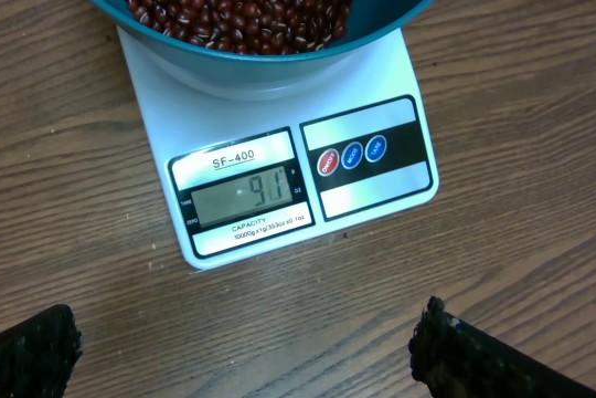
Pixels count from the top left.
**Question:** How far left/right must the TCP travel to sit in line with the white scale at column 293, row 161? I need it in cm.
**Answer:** Right: 2.2 cm.

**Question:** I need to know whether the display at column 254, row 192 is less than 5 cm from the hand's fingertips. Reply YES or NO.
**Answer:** NO.

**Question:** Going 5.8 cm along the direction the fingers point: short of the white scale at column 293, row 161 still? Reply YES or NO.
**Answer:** YES.

